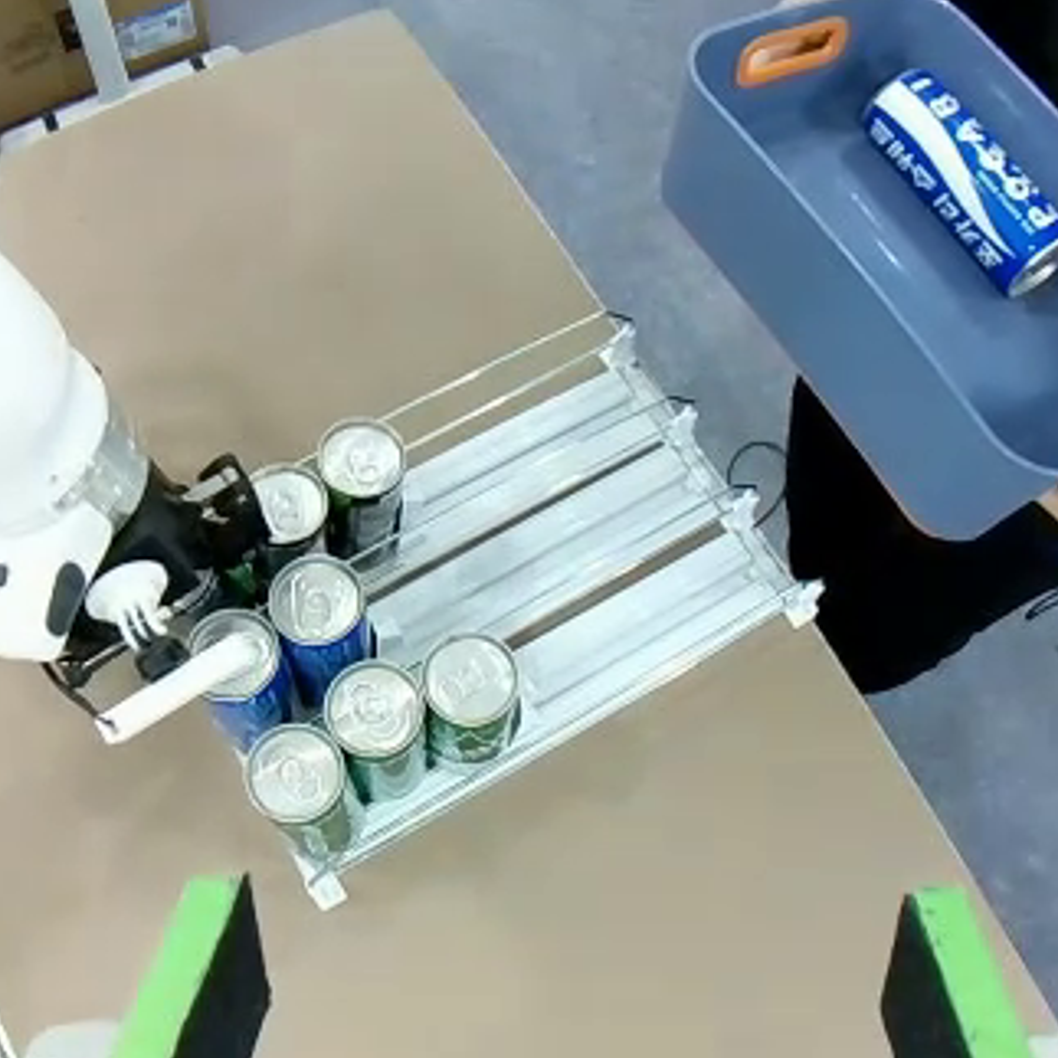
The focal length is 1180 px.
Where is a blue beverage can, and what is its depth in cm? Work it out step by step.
Position in the image: (319, 610)
Edge pixels: (298, 562), (341, 668)
Apparent span = sqrt((341 - 298)^2 + (668 - 562)^2) = 114 px
Physical span: about 6.2 cm
Distance from the camera = focal length * physical span / apparent span = 1180 * 6.2 / 114 = 64.2 cm
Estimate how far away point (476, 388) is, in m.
0.831
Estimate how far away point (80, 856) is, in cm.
69.4
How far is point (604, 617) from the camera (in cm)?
77.2
